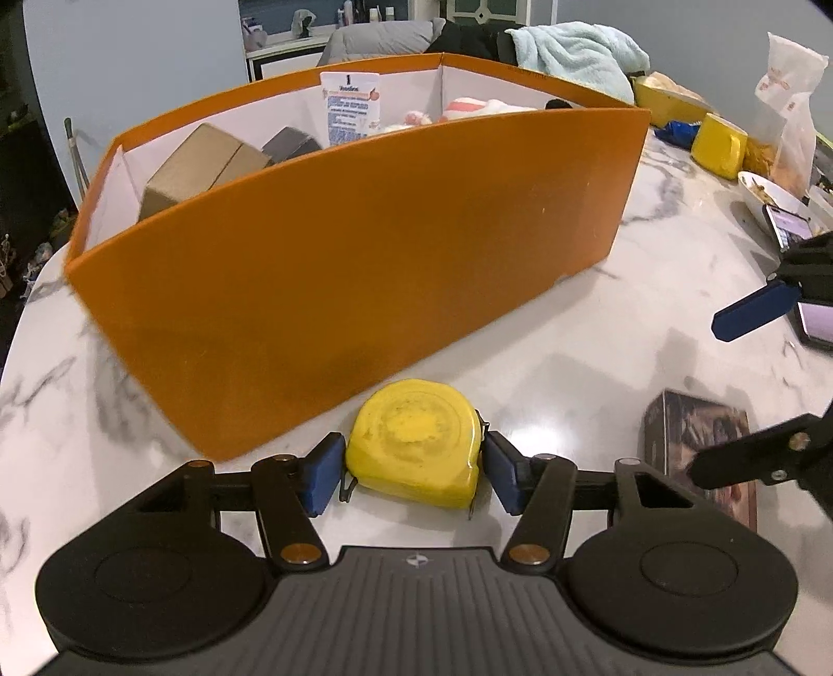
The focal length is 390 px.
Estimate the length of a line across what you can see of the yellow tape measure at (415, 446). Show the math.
Actual size ≈ 4.4 cm
Edges: (404, 499), (430, 381)
Apparent size = √((430 − 404)² + (499 − 381)²) = 121 px
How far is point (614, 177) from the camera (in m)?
0.183
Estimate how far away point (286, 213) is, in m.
0.097
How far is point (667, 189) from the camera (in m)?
0.339
